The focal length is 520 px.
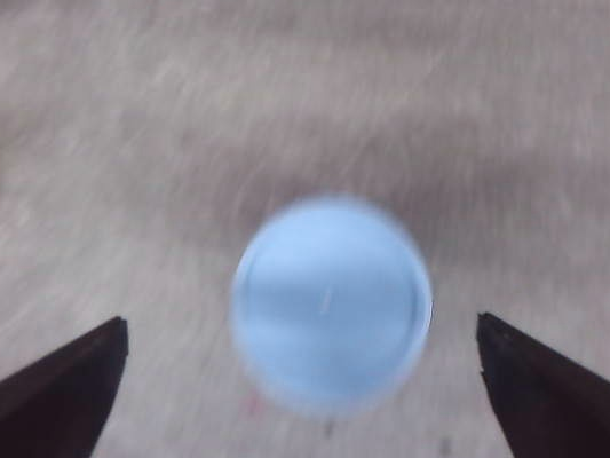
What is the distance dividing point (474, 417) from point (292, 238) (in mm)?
146

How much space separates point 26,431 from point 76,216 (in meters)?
0.209

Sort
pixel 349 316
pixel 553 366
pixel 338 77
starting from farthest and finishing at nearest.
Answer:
pixel 338 77, pixel 349 316, pixel 553 366

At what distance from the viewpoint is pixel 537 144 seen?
255 millimetres

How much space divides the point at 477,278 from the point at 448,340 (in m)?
0.033

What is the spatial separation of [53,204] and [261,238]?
175 mm

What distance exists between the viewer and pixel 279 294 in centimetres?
15.0

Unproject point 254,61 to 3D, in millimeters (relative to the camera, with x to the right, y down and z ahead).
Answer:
(-27, -91, 277)

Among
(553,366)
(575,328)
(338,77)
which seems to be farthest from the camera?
(338,77)

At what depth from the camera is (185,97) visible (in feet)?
0.913

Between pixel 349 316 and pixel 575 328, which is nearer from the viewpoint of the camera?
pixel 349 316

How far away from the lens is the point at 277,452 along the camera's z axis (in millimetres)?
248

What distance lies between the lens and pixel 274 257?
0.499 ft

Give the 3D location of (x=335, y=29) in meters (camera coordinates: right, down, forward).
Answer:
(0.017, -0.107, 0.275)

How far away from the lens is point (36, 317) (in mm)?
270

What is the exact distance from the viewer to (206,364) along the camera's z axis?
0.846 feet

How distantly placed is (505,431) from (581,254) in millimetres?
162

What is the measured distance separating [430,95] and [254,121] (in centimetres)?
9.3

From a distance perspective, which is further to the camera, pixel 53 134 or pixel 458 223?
pixel 53 134

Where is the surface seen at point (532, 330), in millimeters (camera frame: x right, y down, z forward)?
(106, 47, 244)

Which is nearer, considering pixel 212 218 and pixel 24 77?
pixel 212 218

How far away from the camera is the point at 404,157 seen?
10.29 inches

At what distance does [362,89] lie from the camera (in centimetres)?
26.9
